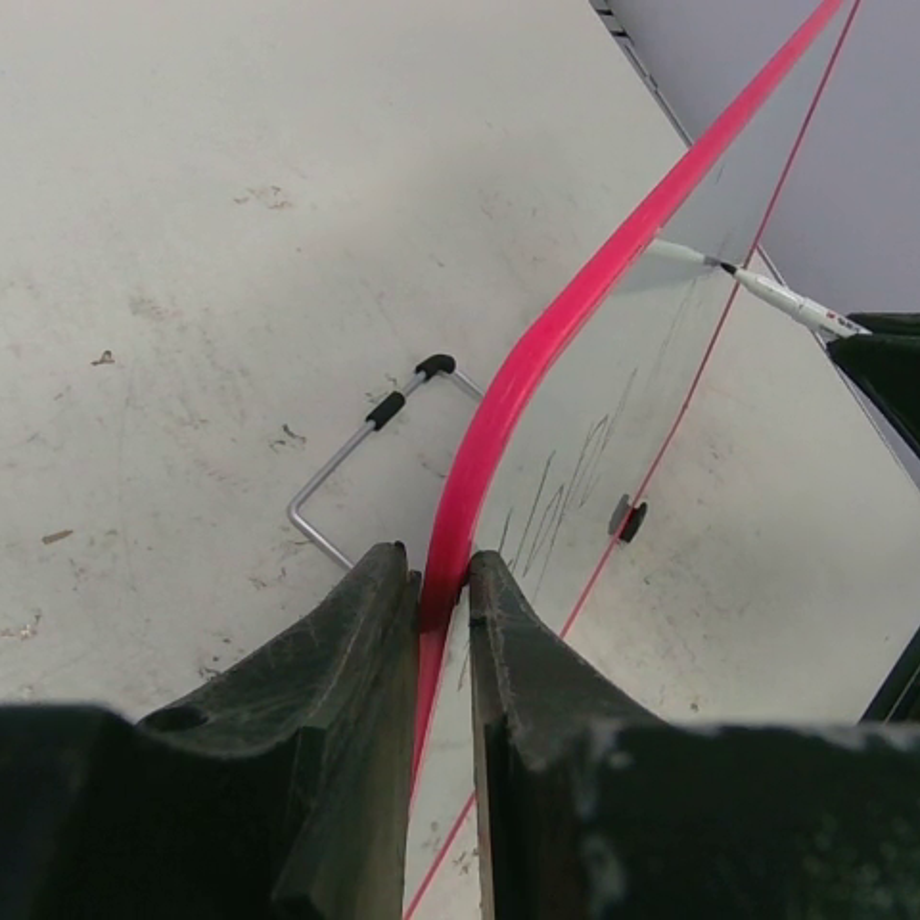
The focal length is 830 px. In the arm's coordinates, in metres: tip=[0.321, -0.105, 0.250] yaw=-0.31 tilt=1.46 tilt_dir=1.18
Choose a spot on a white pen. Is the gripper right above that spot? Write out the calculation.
White pen: at (790, 301)
Spot straight below the gripper: (116, 779)
Error right in the image: about 0.184 m
Error up in the image: about 0.179 m
Image right, in the arm's axes = (cos(yaw), sin(yaw)) = (cos(-0.31), sin(-0.31)) = (0.952, -0.305)
Image up, in the arm's axes = (-sin(yaw), cos(yaw)) = (0.305, 0.952)
Move = error right * image right + error up * image up = 0.184 * (0.952, -0.305) + 0.179 * (0.305, 0.952) = (0.230, 0.114) m
New position = tip + move = (0.321, -0.105) + (0.230, 0.114) = (0.551, 0.009) m
Length of the move = sqrt(0.230^2 + 0.114^2) = 0.257 m
Lined up (within 0.02 m)? 0.257 >= 0.02, so no
